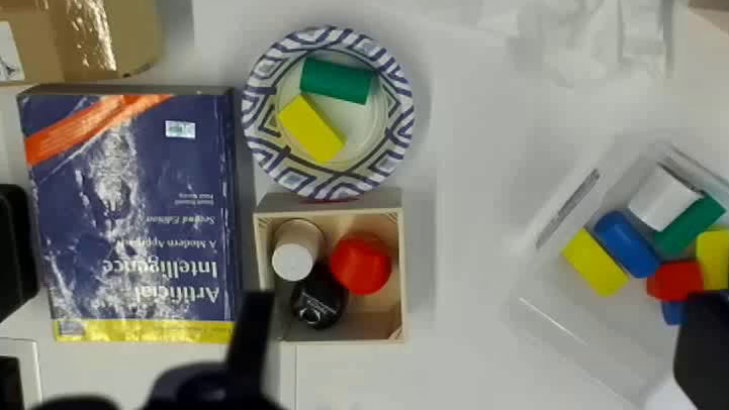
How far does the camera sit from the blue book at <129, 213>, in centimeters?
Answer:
Approximately 67.5cm.
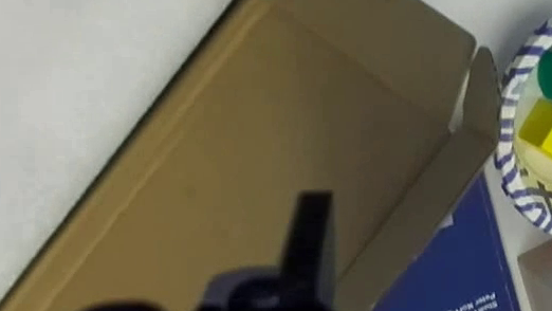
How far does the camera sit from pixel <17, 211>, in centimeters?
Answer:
Approximately 42.0cm.
